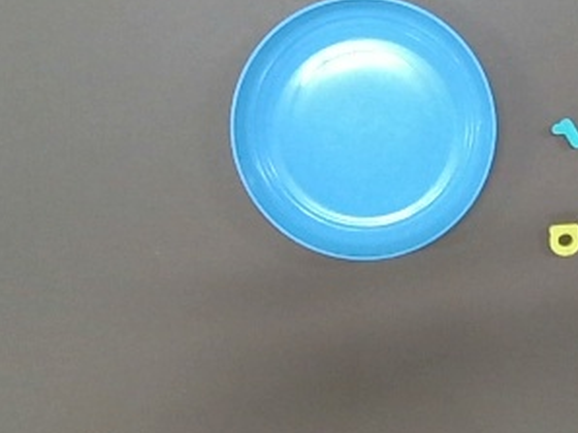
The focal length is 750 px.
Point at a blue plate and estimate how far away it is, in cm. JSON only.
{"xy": [363, 107], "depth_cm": 57.2}
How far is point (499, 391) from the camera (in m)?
0.608
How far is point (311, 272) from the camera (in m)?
0.596
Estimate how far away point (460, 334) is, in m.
0.602
